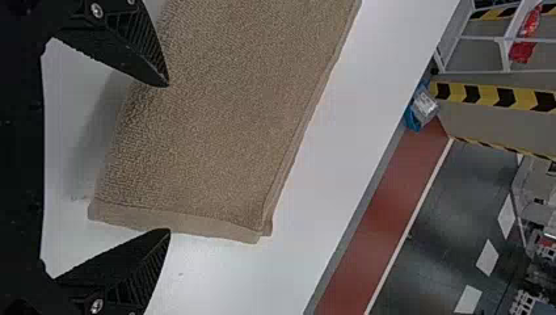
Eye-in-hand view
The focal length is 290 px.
<question>Depth estimate for the point at (412,232), please.
(a) 2.787 metres
(b) 1.273 metres
(c) 1.884 metres
(d) 4.124 metres</question>
<answer>(a) 2.787 metres</answer>
<question>Distance from the point at (325,286) to the point at (412,232)?
(a) 1.262 metres
(b) 1.965 metres</question>
<answer>(a) 1.262 metres</answer>
<question>The point at (64,105) nearer to the lens than the point at (314,247)?
(a) No
(b) Yes</question>
<answer>(b) Yes</answer>
<question>Which is closer to the camera if you compare the point at (119,171) and the point at (538,189)?
(a) the point at (119,171)
(b) the point at (538,189)</question>
<answer>(a) the point at (119,171)</answer>
<question>The point at (325,286) — depth?
(a) 0.289 metres
(b) 0.551 metres
(c) 2.000 metres
(d) 1.050 metres</question>
<answer>(c) 2.000 metres</answer>
